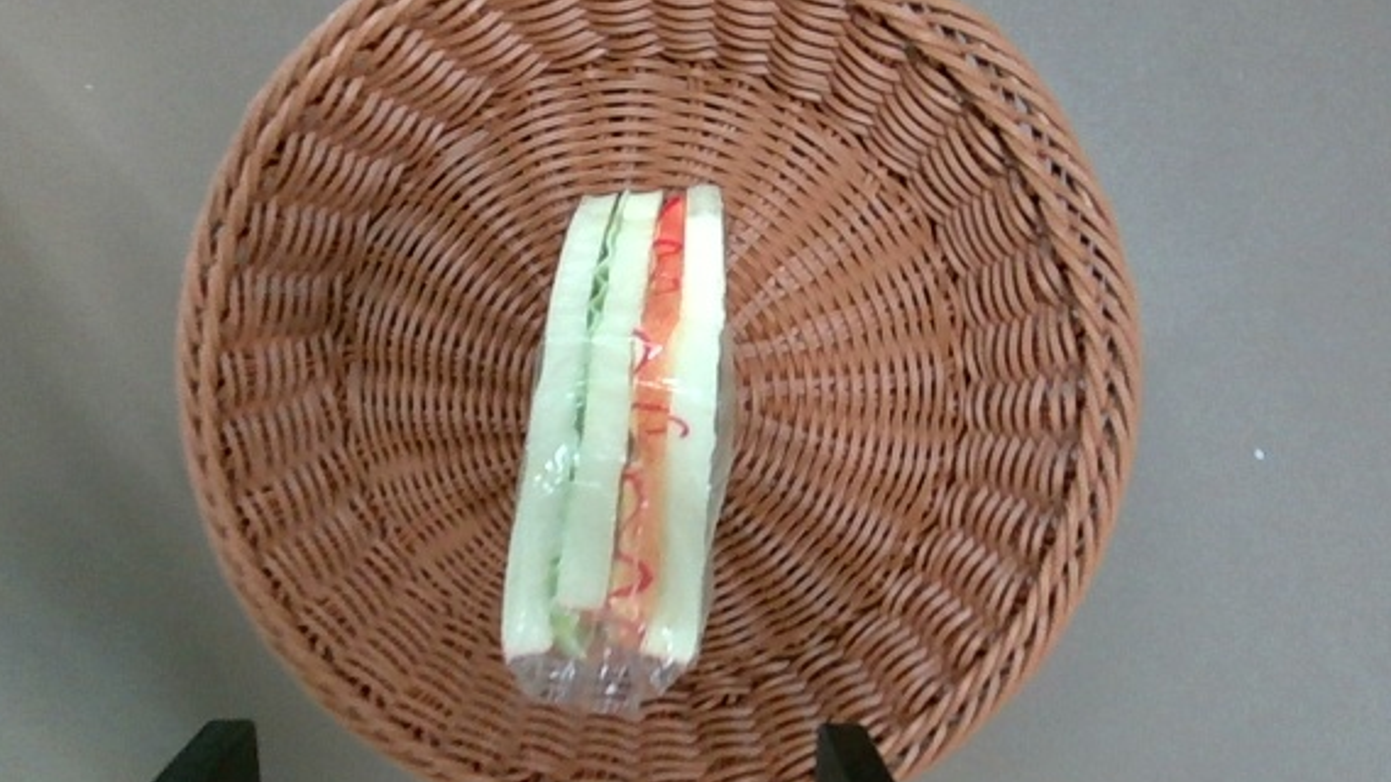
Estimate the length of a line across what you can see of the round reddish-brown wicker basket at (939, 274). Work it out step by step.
Physical size ≈ 29.0 cm
Opposite edges: (179, 369), (1137, 369)
Apparent size = 1137 - 179 = 958 px
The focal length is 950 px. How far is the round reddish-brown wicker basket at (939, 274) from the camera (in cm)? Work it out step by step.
Depth = focal length · physical size / apparent size = 950 · 29.0 / 958 = 28.8 cm
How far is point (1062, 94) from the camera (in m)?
0.30
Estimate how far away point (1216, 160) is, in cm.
30.4
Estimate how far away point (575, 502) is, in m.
0.23
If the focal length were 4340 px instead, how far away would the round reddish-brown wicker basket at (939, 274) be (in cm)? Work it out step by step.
Depth = focal length · physical size / apparent size = 4340 · 29.0 / 958 = 131.4 cm
